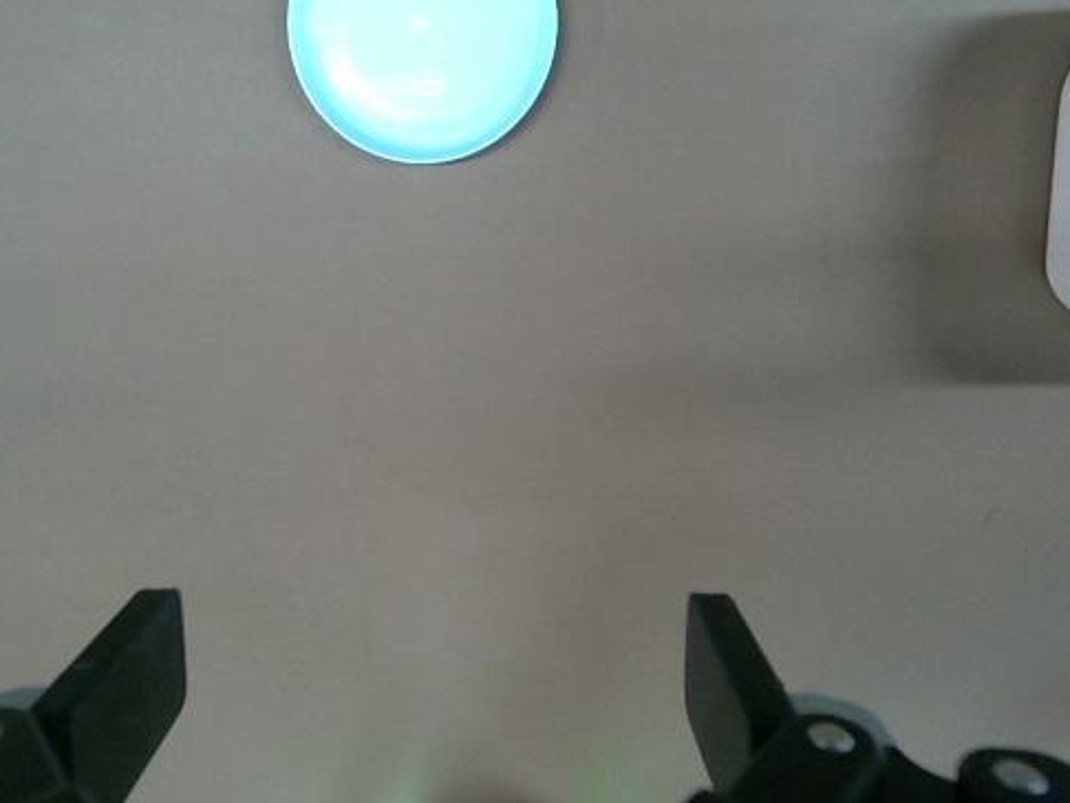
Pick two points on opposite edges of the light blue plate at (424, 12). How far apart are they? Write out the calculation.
Real span ≈ 18.6 cm
Edge pixels: (287, 22), (557, 22)
Span in pixels = 557 − 287 = 270 px
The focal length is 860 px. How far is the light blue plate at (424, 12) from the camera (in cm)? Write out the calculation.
Distance from the camera = focal length × real span / span in pixels = 860 × 18.6 / 270 = 59.2 cm
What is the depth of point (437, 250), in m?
0.628
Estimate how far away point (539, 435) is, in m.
0.650
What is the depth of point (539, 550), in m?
0.668
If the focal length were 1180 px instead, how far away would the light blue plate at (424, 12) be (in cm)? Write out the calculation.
Distance from the camera = focal length × real span / span in pixels = 1180 × 18.6 / 270 = 81.3 cm
